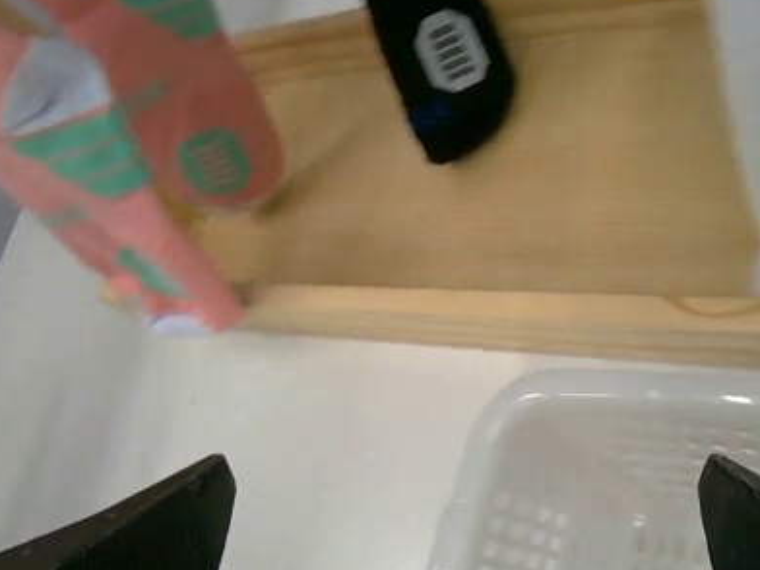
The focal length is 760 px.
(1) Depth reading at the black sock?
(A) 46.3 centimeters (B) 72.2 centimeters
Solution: (A)
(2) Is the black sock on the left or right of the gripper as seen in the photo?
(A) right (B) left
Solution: (B)
